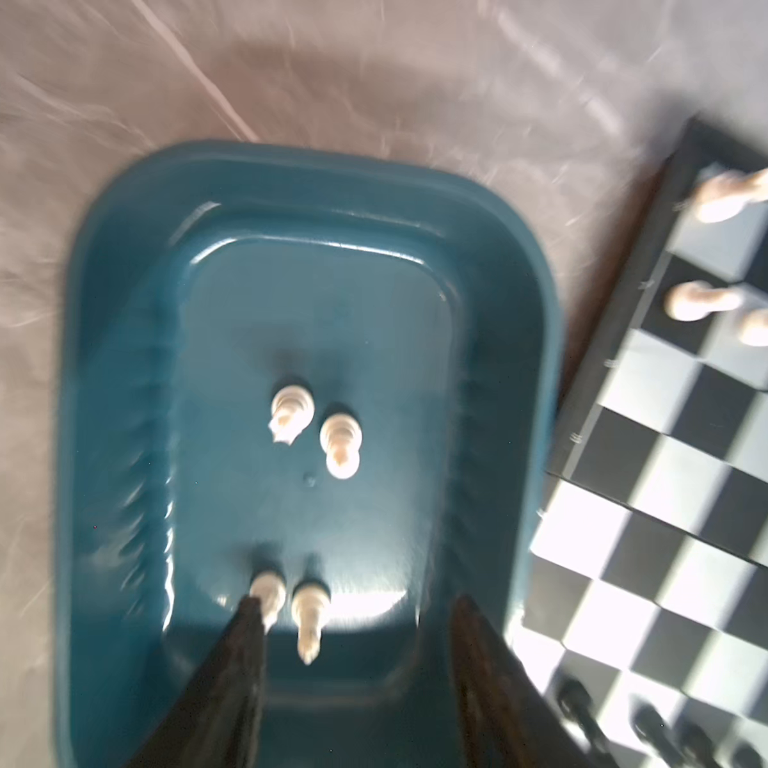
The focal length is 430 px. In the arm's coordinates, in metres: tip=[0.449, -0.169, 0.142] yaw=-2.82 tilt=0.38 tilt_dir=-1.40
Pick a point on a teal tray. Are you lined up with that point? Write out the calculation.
Teal tray: at (265, 267)
Spot straight below the gripper: (339, 463)
Gap right in the picture ≈ -0.033 m
Gap up in the picture ≈ 0.088 m
Picture right, in the arm's axes = (cos(yaw), sin(yaw)) = (cos(-2.82), sin(-2.82)) = (-0.949, -0.316)
Picture up, in the arm's axes = (-sin(yaw), cos(yaw)) = (0.316, -0.949)
Move = gap right · picture right + gap up · picture up = -0.033 · (-0.949, -0.316) + 0.088 · (0.316, -0.949) = (0.059, -0.073) m
New position = tip + move = (0.449, -0.169) + (0.059, -0.073) = (0.508, -0.242) m
Distance to move = √(0.059² + (-0.073)²) = 0.094 m
Lined up (within 0.02 m)? 0.094 ≥ 0.02, so no
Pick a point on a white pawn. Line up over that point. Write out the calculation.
White pawn: at (692, 299)
Spot straight below the gripper: (339, 463)
Gap right in the picture ≈ 0.154 m
Gap up in the picture ≈ 0.074 m
Picture right, in the arm's axes = (cos(yaw), sin(yaw)) = (cos(-2.82), sin(-2.82)) = (-0.949, -0.316)
Picture up, in the arm's axes = (-sin(yaw), cos(yaw)) = (0.316, -0.949)
Move = gap right · picture right + gap up · picture up = 0.154 · (-0.949, -0.316) + 0.074 · (0.316, -0.949) = (-0.123, -0.119) m
New position = tip + move = (0.449, -0.169) + (-0.123, -0.119) = (0.326, -0.288) m
Distance to move = √((-0.123)² + (-0.119)²) = 0.171 m
Lined up already (within 0.02 m)? 0.171 ≥ 0.02, so no
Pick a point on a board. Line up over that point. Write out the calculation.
Board: at (760, 582)
Spot straight below the gripper: (339, 463)
Gap right in the picture ≈ 0.210 m
Gap up in the picture ≈ -0.056 m
Picture right, in the arm's axes = (cos(yaw), sin(yaw)) = (cos(-2.82), sin(-2.82)) = (-0.949, -0.316)
Picture up, in the arm's axes = (-sin(yaw), cos(yaw)) = (0.316, -0.949)
Move = gap right · picture right + gap up · picture up = 0.210 · (-0.949, -0.316) + (-0.056) · (0.316, -0.949) = (-0.217, -0.013) m
New position = tip + move = (0.449, -0.169) + (-0.217, -0.013) = (0.232, -0.182) m
Distance to move = √((-0.217)² + (-0.013)²) = 0.217 m
Lined up already (within 0.02 m)? 0.217 ≥ 0.02, so no
